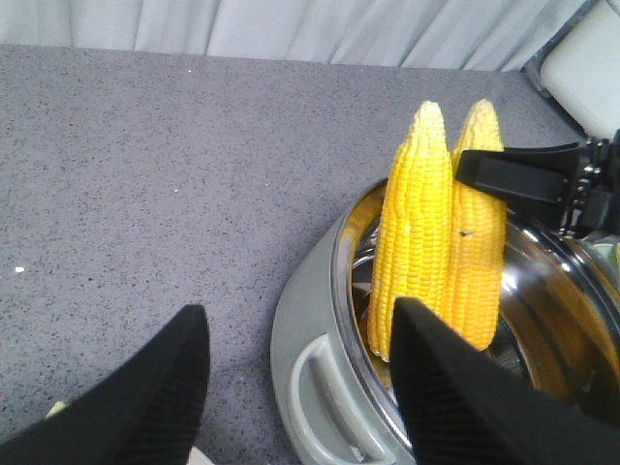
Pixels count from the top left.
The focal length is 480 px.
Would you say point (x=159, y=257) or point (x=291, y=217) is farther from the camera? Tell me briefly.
Probably point (x=291, y=217).
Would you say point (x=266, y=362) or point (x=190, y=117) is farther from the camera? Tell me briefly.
Probably point (x=190, y=117).
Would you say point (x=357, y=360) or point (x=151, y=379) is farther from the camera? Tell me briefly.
Probably point (x=357, y=360).
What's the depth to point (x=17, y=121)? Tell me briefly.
It's about 40.2cm away.
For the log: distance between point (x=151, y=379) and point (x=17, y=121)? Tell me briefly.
Around 39.9cm.
